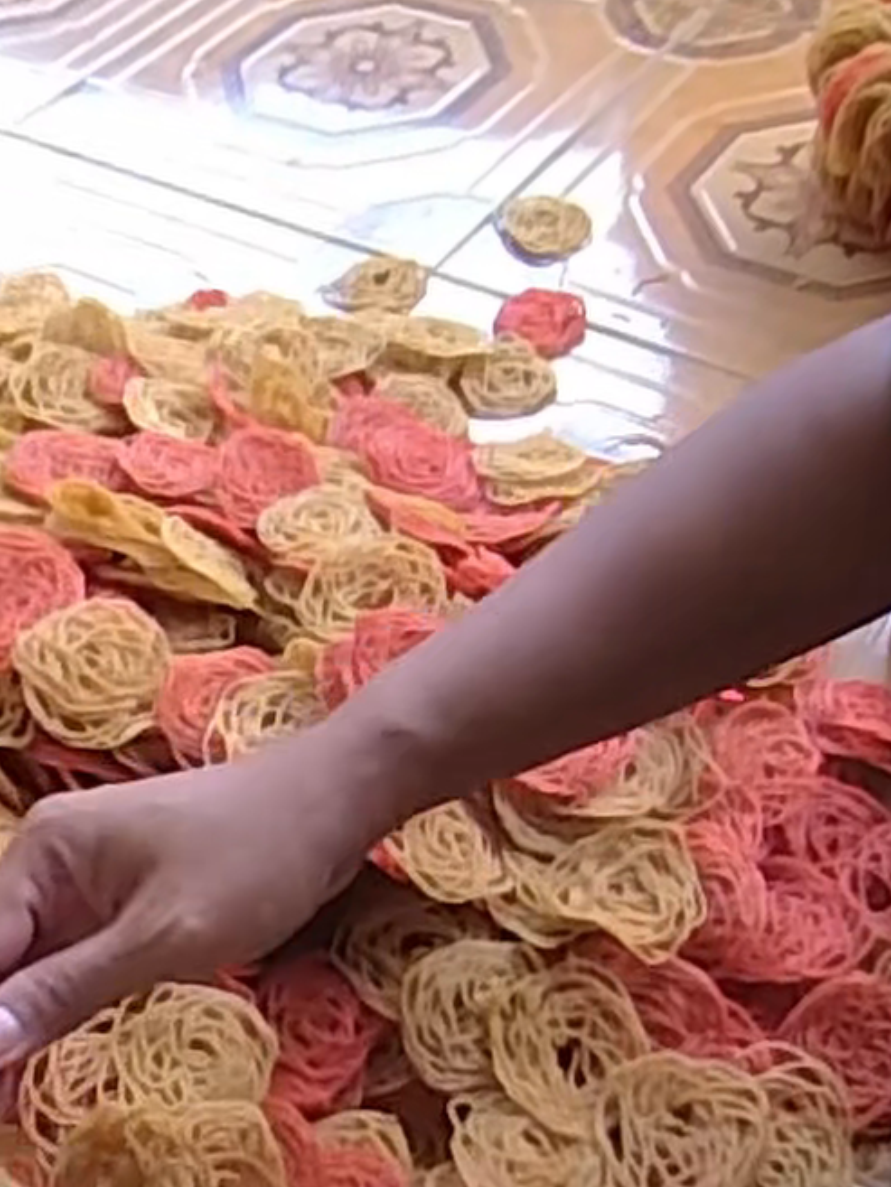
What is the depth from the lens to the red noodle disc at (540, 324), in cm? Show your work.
Edge pixels: (493, 324), (587, 324)
Real size across the line of sight ~ 5.8 cm
Apparent size = 587 - 493 = 94 px
Focal length ~ 1420 px
Depth = focal length * real size / apparent size = 1420 * 5.8 / 94 = 87.6 cm
